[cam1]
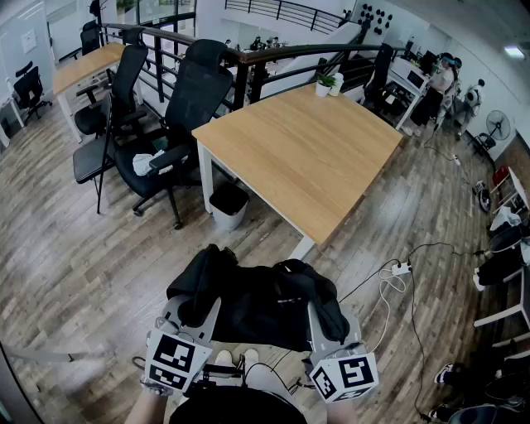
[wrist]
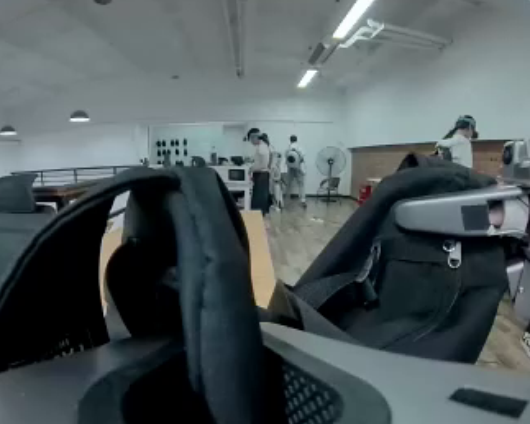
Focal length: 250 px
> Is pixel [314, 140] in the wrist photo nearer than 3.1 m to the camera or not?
No
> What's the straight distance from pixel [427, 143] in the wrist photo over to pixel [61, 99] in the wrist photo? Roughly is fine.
8.4 m
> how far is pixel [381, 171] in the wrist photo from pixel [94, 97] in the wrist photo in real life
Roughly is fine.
7.4 m
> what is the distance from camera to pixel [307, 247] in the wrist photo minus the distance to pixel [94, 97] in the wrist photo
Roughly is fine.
-1.8 m
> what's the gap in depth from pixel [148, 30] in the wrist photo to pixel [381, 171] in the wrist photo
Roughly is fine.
1.9 m
